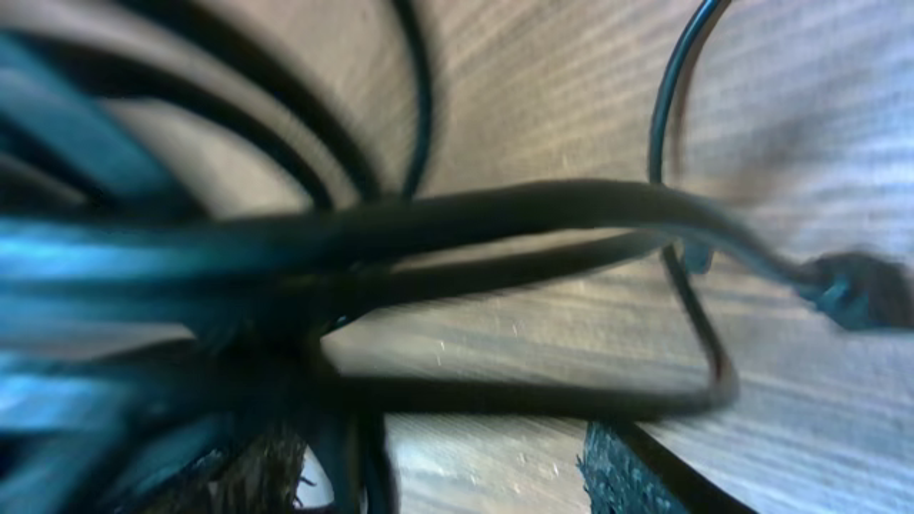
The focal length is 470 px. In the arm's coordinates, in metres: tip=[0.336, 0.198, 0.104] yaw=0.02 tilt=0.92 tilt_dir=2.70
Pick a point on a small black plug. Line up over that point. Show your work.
Small black plug: pixel (861, 299)
Spot straight below the gripper: (693, 338)
Offset right in the picture ≈ 0.045 m
Offset up in the picture ≈ 0.020 m
Picture right, in the arm's axes = (cos(yaw), sin(yaw)) = (cos(0.02), sin(0.02)) = (1.000, 0.020)
Picture up, in the arm's axes = (-sin(yaw), cos(yaw)) = (-0.020, 1.000)
Move = offset right × picture right + offset up × picture up = 0.045 × (1.000, 0.020) + 0.020 × (-0.020, 1.000) = (0.045, 0.021) m
New position = tip + move = (0.336, 0.198) + (0.045, 0.021) = (0.381, 0.219) m
Length of the move = √(0.045² + 0.021²) = 0.050 m
Lined up before moving (within 0.02 m)? 0.050 ≥ 0.02, so no
